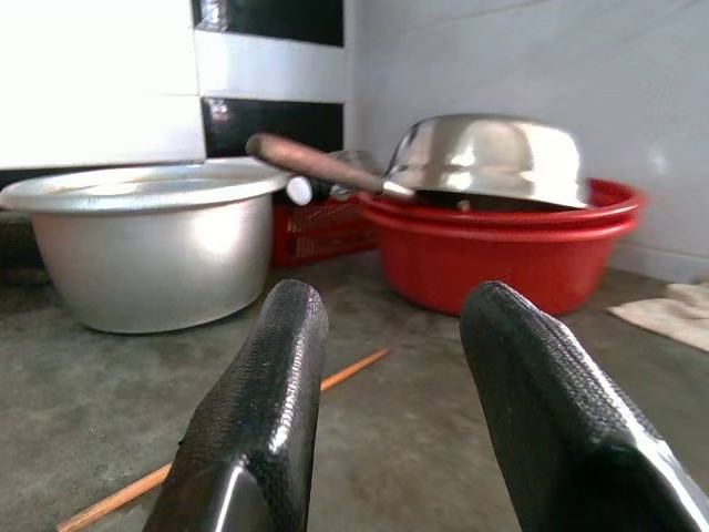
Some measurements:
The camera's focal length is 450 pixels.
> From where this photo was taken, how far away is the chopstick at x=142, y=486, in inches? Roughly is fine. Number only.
9
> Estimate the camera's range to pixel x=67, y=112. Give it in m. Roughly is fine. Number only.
0.59
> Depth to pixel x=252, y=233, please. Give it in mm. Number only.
393
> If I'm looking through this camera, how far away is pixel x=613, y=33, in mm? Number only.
508
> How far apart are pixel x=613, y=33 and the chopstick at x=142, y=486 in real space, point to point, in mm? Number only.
613
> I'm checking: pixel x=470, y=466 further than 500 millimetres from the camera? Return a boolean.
False
